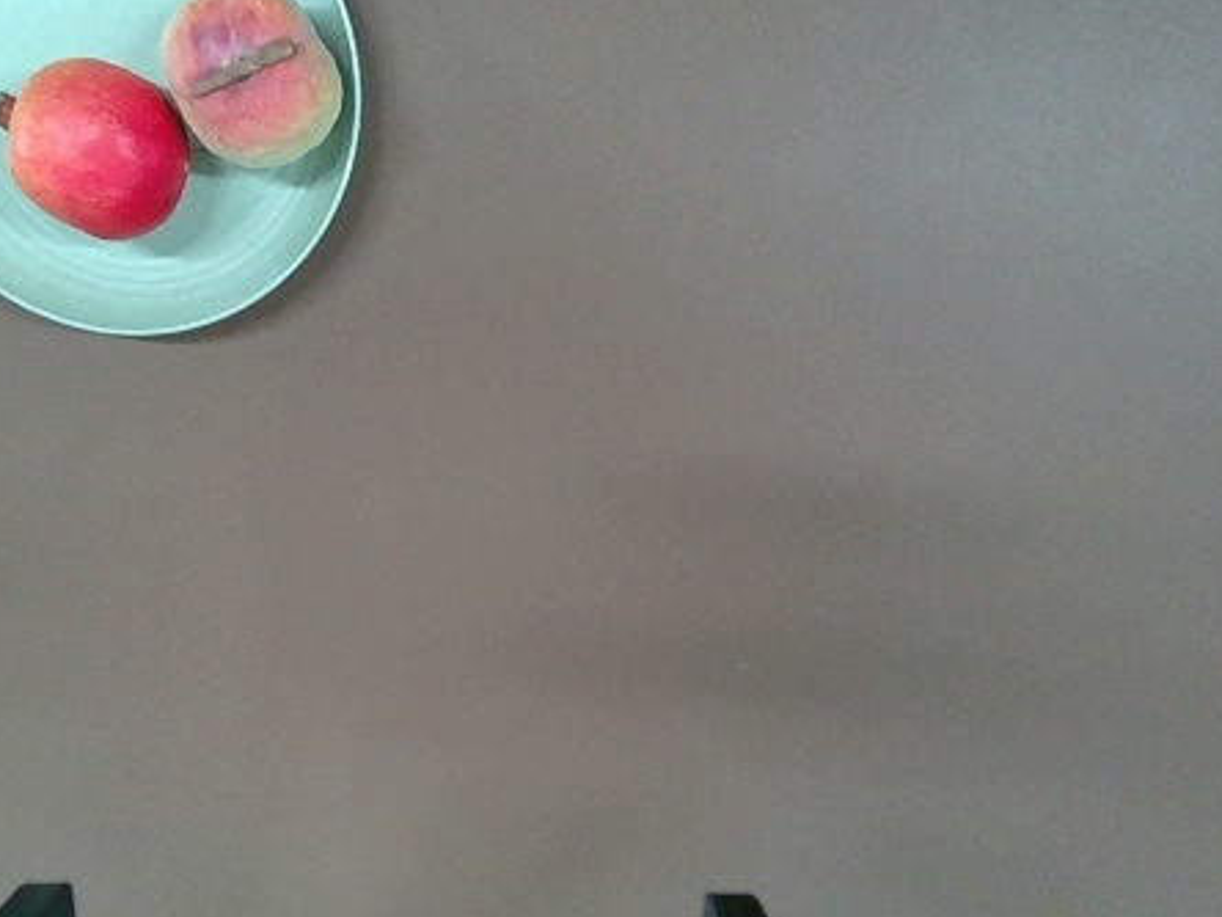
Once the photo is flipped left to right, which side of the frame holds the peach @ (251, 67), right or left?
Right.
The pomegranate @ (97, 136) sits toward which compass direction, east or west, if this photo was taken with the camera level and looking north?
West.
